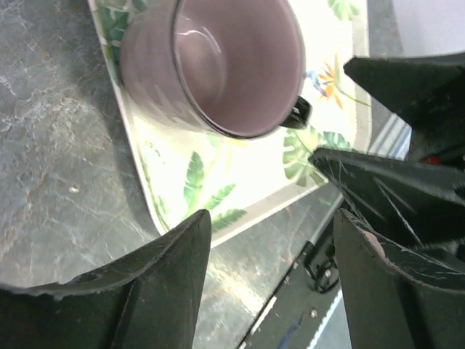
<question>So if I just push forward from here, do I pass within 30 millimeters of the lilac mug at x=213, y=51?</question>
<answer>No.</answer>
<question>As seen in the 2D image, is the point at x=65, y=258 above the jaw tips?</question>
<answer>No.</answer>
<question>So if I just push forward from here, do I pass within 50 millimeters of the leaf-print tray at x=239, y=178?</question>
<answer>No.</answer>
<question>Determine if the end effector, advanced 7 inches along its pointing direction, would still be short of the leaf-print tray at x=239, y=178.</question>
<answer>No.</answer>
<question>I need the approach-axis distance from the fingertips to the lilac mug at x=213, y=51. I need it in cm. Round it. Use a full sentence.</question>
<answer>The approach-axis offset between the TCP and the lilac mug at x=213, y=51 is 15 centimeters.</answer>
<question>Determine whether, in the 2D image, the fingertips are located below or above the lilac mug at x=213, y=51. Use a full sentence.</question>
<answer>In the 2D image, the fingertips are below the lilac mug at x=213, y=51.</answer>
